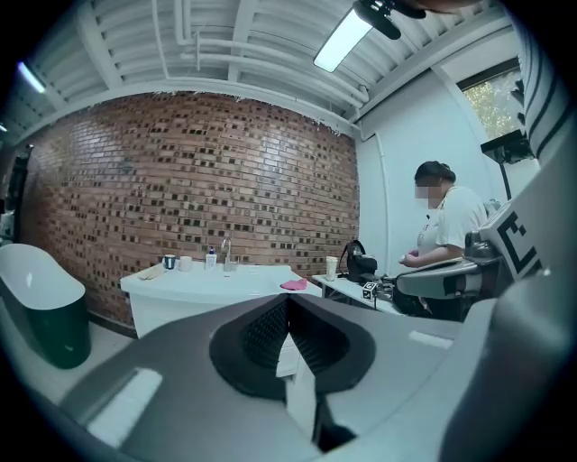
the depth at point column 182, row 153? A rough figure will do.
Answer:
877 mm, roughly.
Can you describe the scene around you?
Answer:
I'm in a room with a brick wall, a white ceiling with exposed pipes and a strip light. A white counter with a tap, some cups and a bottle stands in front of the wall, and a tub is off to the left. On the right, a person in a light top stands near a table with a cup and some dark equipment, below a window.
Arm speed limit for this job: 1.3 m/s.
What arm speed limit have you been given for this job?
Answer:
My arm speed limit for this job is 1.3 m/s.
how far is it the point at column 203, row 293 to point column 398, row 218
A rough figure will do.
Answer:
It's about 1572 mm.
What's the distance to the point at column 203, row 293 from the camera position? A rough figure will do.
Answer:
Roughly 492 mm.
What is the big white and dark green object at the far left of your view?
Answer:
It looks like a freestanding bathtub, white inside and dark green outside.
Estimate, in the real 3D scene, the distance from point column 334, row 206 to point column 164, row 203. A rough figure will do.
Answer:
That's roughly 1551 mm.
